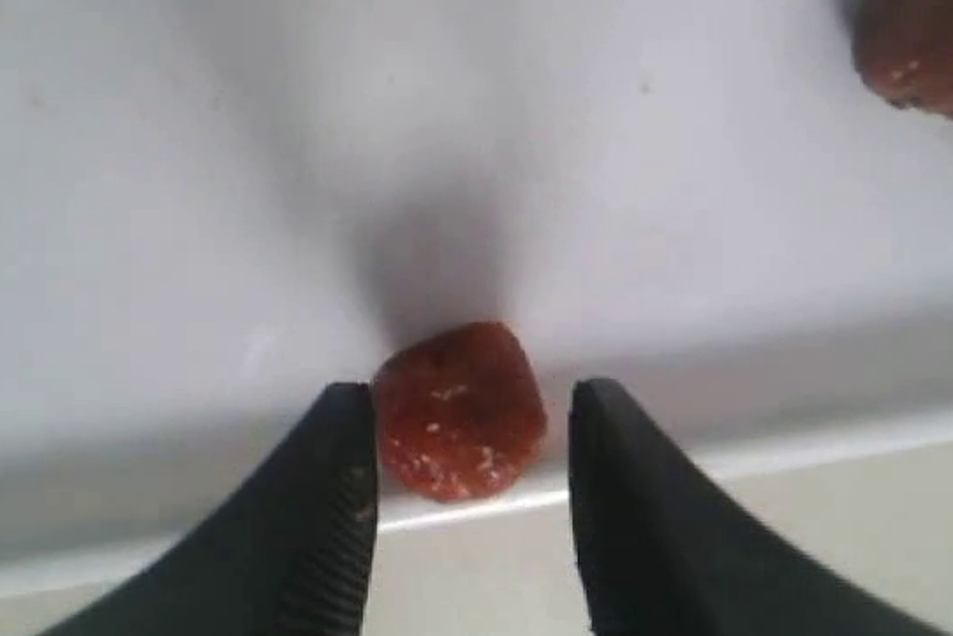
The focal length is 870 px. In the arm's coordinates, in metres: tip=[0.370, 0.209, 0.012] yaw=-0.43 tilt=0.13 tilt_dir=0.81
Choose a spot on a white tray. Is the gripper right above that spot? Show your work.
White tray: pixel (282, 97)
Where the gripper would land: (473, 428)
Gap right in the picture ≈ -0.029 m
Gap up in the picture ≈ 0.046 m
Picture right, in the arm's axes = (cos(yaw), sin(yaw)) = (cos(-0.43), sin(-0.43)) = (0.909, -0.417)
Picture up, in the arm's axes = (-sin(yaw), cos(yaw)) = (0.417, 0.909)
Move = gap right × picture right + gap up × picture up = -0.029 × (0.909, -0.417) + 0.046 × (0.417, 0.909) = (-0.007, 0.054) m
Goal = tip + move = (0.370, 0.209) + (-0.007, 0.054) = (0.363, 0.263) m
Length of the move = √((-0.007)² + 0.054²) = 0.054 m
Lined up (within 0.02 m)? 0.054 ≥ 0.02, so no
